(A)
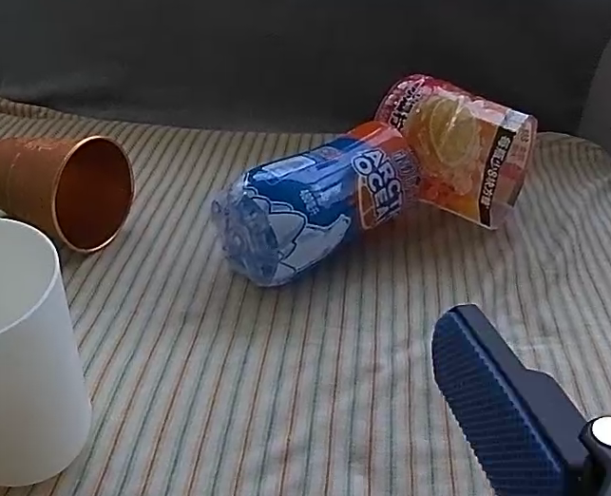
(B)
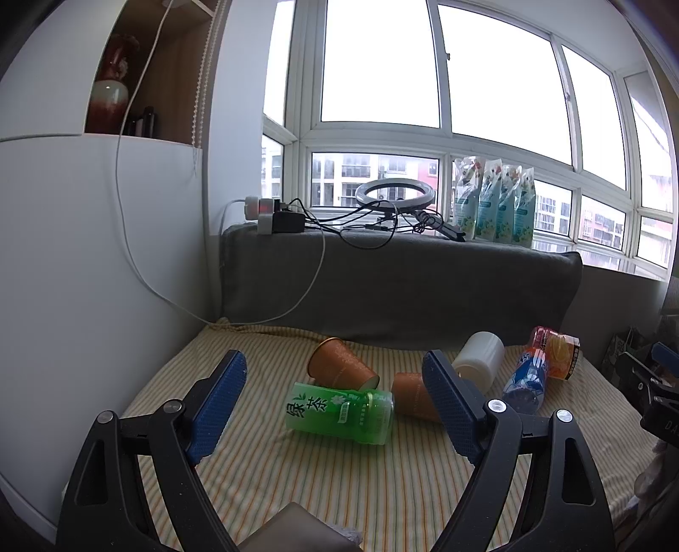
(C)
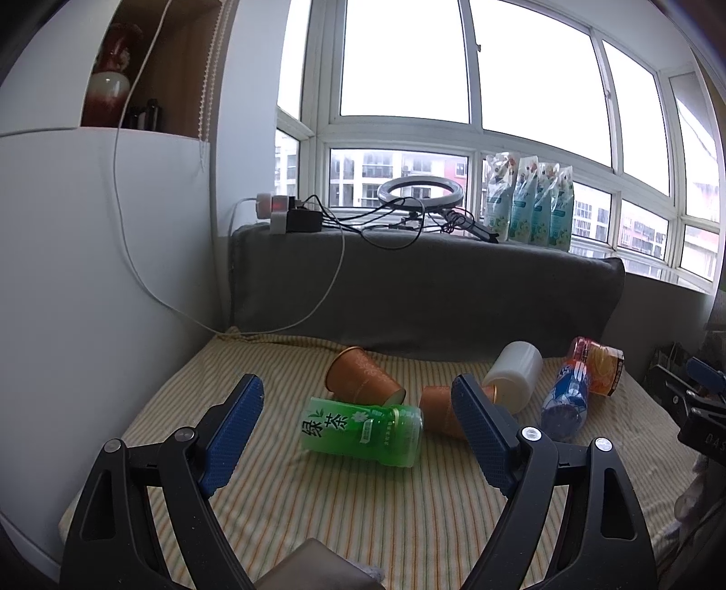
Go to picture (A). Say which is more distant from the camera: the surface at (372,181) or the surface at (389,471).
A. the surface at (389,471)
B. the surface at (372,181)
B.
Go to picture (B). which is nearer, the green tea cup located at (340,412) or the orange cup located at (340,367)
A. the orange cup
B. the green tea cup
B.
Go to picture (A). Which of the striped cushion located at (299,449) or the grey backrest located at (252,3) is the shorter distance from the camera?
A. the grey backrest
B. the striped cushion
B.
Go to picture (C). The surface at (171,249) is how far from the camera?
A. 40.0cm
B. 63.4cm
A.
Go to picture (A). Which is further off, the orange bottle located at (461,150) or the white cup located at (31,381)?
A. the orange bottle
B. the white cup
A.
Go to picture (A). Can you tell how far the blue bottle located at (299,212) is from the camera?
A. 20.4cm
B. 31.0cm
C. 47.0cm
B.
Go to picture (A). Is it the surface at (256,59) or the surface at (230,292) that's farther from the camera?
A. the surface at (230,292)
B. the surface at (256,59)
B.
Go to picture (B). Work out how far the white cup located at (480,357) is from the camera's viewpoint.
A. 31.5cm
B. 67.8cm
A.
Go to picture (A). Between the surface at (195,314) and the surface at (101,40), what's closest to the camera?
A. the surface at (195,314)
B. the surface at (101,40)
A.
